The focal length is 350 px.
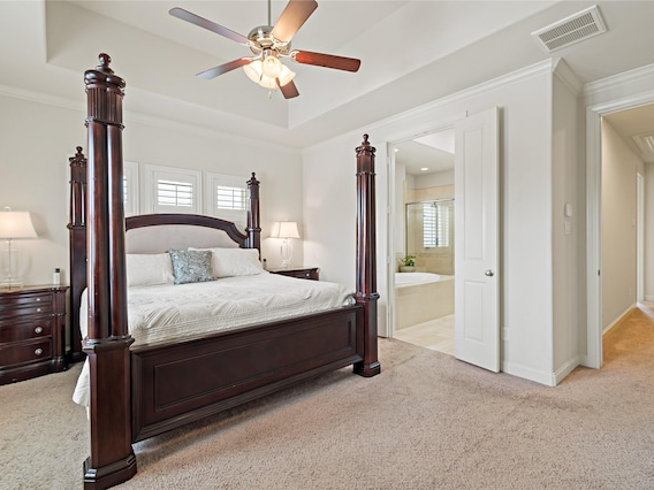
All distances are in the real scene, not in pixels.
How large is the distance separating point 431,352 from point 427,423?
1.52 m

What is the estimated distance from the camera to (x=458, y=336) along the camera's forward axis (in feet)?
11.4

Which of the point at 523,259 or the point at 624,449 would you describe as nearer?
the point at 624,449

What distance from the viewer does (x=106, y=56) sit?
1.82 m

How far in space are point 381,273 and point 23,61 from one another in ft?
13.2

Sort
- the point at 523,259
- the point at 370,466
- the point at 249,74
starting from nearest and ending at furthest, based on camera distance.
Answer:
the point at 370,466 → the point at 249,74 → the point at 523,259

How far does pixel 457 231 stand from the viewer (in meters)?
3.50

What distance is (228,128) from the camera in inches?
184

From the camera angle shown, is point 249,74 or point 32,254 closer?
point 249,74

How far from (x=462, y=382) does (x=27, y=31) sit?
14.4 feet

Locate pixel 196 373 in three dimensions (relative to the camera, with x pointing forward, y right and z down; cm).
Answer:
(220, -81, 80)

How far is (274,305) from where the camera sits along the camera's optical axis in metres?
2.62

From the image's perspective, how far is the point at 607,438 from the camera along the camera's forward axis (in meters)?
2.08

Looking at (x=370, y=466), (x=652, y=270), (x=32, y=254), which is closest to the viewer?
(x=370, y=466)

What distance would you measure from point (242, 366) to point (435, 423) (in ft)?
4.46

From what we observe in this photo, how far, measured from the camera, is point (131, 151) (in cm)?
417

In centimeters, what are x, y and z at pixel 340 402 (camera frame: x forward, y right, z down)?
(264, 10, 120)

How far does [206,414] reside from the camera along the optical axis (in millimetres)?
2214

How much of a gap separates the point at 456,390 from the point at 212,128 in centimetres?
421

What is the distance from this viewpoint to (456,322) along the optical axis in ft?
11.5

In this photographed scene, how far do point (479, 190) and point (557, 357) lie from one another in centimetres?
163

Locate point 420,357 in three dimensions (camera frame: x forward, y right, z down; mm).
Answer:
(3617, 990, 1178)

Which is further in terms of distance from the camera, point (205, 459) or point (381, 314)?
point (381, 314)
